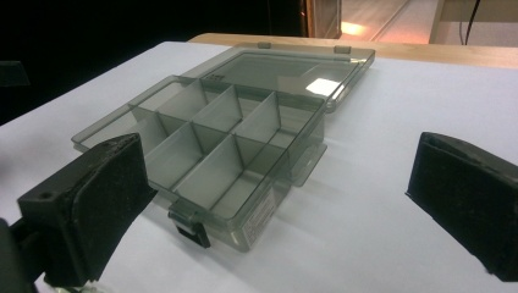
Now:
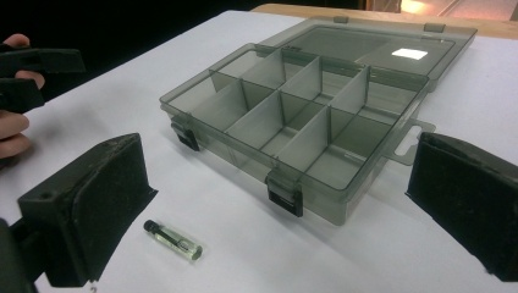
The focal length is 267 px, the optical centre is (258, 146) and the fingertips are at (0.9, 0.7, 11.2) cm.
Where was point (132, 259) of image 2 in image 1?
out of view
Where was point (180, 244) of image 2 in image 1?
out of view
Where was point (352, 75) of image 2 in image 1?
[263, 100]
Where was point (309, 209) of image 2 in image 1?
[217, 238]
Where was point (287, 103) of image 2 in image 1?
[202, 133]
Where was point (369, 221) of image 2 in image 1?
[274, 244]
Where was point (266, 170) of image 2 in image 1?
[168, 204]
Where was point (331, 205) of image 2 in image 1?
[225, 234]
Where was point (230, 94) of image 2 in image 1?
[147, 128]
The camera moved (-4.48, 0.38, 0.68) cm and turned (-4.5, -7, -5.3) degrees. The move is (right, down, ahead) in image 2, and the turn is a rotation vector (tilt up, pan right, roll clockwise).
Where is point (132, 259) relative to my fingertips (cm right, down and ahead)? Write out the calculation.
Same point in image 1: out of view, so can't triangulate
Estimated depth ≈ 18.5 cm
Right of the camera = (x − centre x) × depth / focal length = (132 − 258) × 18.5 / 267 = -8.7 cm
Down from the camera = (y − centre y) × depth / focal length = (259 − 146) × 18.5 / 267 = 7.8 cm
Offset = (right, down, depth) − fingertips = (-8.7, 7.8, 18.5) − (0.9, 0.7, 11.2) = (-9.6, 7.1, 7.3) cm
Between the fingers? no
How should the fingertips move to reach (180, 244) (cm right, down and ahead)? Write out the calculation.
Same point in image 1: out of view, so can't triangulate
Estimated depth ≈ 17.9 cm
Right of the camera = (x − centre x) × depth / focal length = (180 − 258) × 17.9 / 267 = -5.2 cm
Down from the camera = (y − centre y) × depth / focal length = (244 − 146) × 17.9 / 267 = 6.6 cm
Offset = (right, down, depth) − fingertips = (-5.2, 6.6, 17.9) − (0.9, 0.7, 11.2) = (-6.1, 5.9, 6.7) cm
Between the fingers? no
